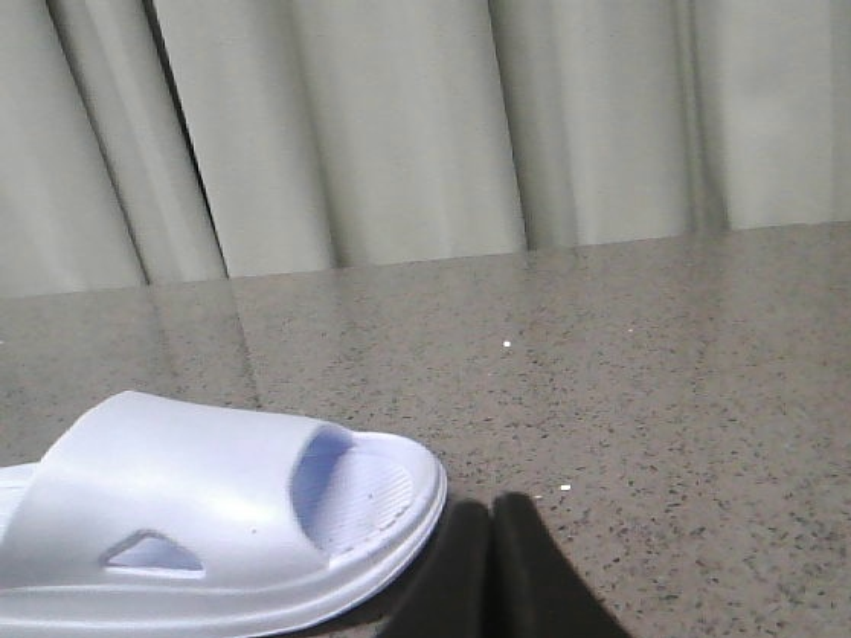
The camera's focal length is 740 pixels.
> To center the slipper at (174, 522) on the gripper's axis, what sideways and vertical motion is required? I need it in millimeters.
Move 97 millimeters to the left and 59 millimeters down.
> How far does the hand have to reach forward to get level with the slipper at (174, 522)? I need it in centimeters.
10.0 centimeters.
